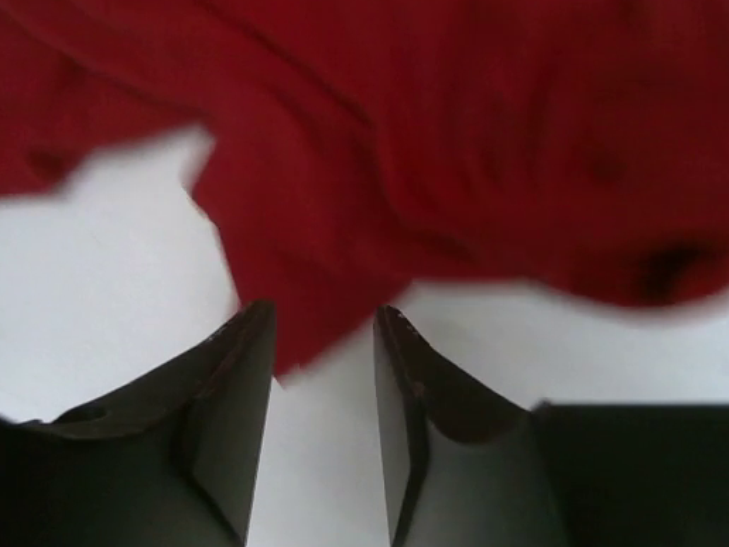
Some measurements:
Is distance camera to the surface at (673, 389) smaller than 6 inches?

nope

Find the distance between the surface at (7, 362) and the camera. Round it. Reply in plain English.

The surface at (7, 362) lies at roughly 10 inches from the camera.

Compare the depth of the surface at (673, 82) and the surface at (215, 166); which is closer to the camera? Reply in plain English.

Of the surface at (673, 82) and the surface at (215, 166), nearest the camera position is the surface at (673, 82).

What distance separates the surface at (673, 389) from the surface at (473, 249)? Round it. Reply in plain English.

The distance separating the surface at (673, 389) and the surface at (473, 249) is roughly 4 inches.

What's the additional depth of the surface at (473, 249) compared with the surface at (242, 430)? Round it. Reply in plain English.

The depth of the surface at (473, 249) exceeds that of the surface at (242, 430) by 3 inches.

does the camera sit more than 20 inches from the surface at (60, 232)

nope

